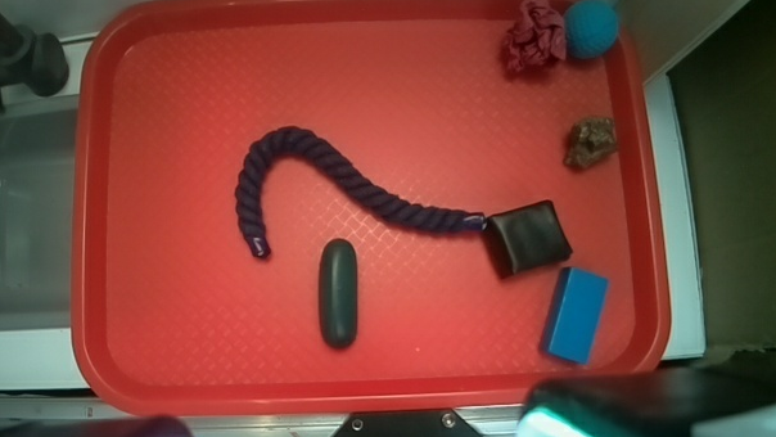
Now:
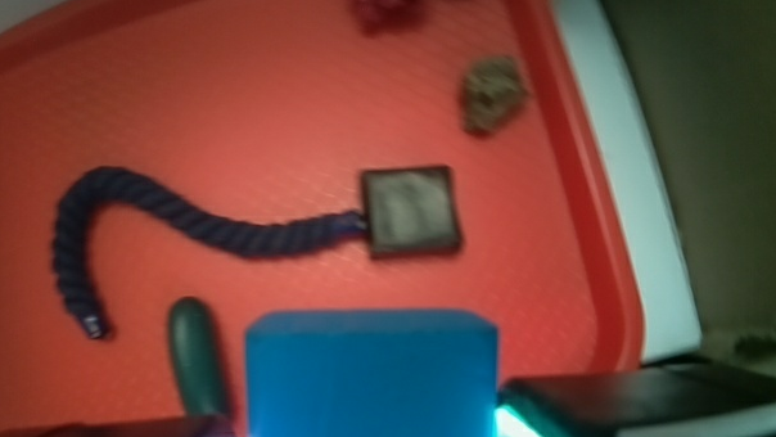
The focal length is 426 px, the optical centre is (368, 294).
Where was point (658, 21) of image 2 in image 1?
[715, 117]
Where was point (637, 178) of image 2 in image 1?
[678, 225]
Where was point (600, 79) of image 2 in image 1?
[664, 149]
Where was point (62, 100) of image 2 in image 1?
[260, 66]
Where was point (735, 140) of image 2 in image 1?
[754, 210]
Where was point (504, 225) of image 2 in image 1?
[581, 238]
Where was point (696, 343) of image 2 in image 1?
[701, 353]
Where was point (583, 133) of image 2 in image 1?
[650, 184]
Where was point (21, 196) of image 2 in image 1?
[211, 132]
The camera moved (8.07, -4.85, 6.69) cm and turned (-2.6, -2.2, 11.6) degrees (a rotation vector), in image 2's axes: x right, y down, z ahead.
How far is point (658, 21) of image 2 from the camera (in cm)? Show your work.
Same point in image 1: (715, 117)
Lens distortion: too large to triangulate
Depth ≈ 20.4 cm
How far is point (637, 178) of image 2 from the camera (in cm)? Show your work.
Same point in image 1: (678, 225)
Lens distortion: too large to triangulate
Depth ≈ 23.5 cm
